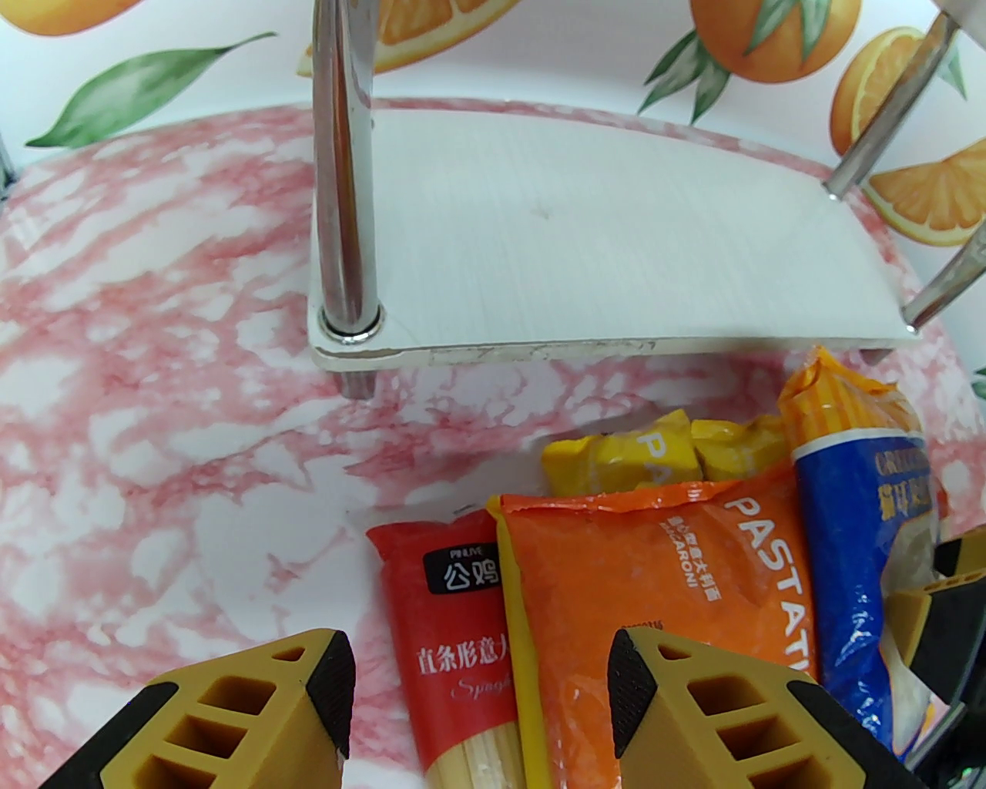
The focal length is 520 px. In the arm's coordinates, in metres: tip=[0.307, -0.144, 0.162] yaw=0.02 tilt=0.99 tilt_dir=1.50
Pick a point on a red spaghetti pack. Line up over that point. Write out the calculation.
Red spaghetti pack: pixel (456, 617)
Going straight down, the gripper lands at: (411, 650)
Gap right in the image ~ 0.019 m
Gap up in the image ~ 0.016 m
Image right, in the arm's axes = (cos(yaw), sin(yaw)) = (cos(0.02), sin(0.02)) = (1.000, 0.020)
Image up, in the arm's axes = (-sin(yaw), cos(yaw)) = (-0.020, 1.000)
Move = gap right * image right + gap up * image up = 0.019 * (1.000, 0.020) + 0.016 * (-0.020, 1.000) = (0.019, 0.016) m
Goal = tip + move = (0.307, -0.144) + (0.019, 0.016) = (0.326, -0.128) m
Length of the move = sqrt(0.019**2 + 0.016**2) = 0.025 m
Already lined up (within 0.02 m)? 0.025 >= 0.02, so no
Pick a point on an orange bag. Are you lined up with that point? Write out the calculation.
Orange bag: pixel (639, 564)
Going straight down, the gripper lands at: (411, 650)
Gap right in the image ~ 0.082 m
Gap up in the image ~ 0.028 m
Image right, in the arm's axes = (cos(yaw), sin(yaw)) = (cos(0.02), sin(0.02)) = (1.000, 0.020)
Image up, in the arm's axes = (-sin(yaw), cos(yaw)) = (-0.020, 1.000)
Move = gap right * image right + gap up * image up = 0.082 * (1.000, 0.020) + 0.028 * (-0.020, 1.000) = (0.081, 0.030) m
Goal = tip + move = (0.307, -0.144) + (0.081, 0.030) = (0.388, -0.114) m
Length of the move = sqrt(0.081**2 + 0.030**2) = 0.086 m
Lined up (within 0.02 m)? 0.086 >= 0.02, so no
